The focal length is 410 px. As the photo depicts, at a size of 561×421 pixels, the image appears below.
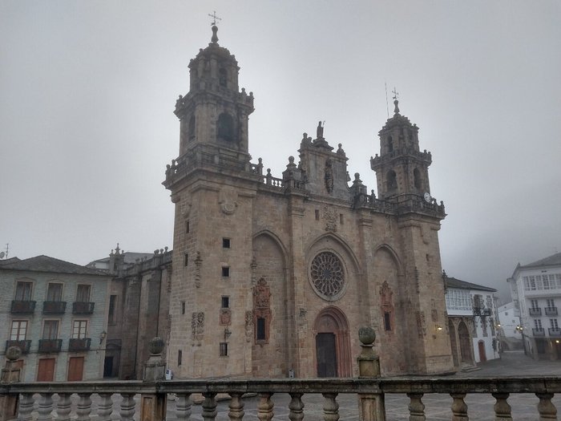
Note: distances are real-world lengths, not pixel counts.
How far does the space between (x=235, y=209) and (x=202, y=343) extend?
25.5 feet

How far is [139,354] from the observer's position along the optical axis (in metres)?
32.6

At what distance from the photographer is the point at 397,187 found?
3794cm

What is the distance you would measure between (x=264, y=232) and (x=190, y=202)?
524cm

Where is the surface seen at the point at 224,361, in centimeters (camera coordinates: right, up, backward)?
(-298, -807, -2208)

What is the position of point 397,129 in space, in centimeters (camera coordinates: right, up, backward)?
(1104, 761, -3875)

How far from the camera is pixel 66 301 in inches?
1228

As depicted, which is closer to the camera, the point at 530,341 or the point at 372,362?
the point at 372,362

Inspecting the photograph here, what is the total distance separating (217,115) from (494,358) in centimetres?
4632

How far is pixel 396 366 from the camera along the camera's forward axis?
3186cm

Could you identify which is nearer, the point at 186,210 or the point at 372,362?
the point at 372,362

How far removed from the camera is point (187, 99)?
2770 centimetres

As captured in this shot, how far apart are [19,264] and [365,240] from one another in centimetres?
2565

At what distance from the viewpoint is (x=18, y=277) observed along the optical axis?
96.3 feet

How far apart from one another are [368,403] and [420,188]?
111ft

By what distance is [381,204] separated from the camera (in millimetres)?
34688

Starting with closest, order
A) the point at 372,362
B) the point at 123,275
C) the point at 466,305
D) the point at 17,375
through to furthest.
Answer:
1. the point at 372,362
2. the point at 17,375
3. the point at 123,275
4. the point at 466,305

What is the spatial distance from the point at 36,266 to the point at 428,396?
27.8m

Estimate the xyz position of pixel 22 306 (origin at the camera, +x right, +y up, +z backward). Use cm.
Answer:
(-1807, -672, -2881)

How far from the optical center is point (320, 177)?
31.0 meters

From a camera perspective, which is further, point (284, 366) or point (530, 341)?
point (530, 341)

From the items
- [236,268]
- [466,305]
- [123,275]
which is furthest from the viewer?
[466,305]

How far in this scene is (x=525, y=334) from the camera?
183 ft
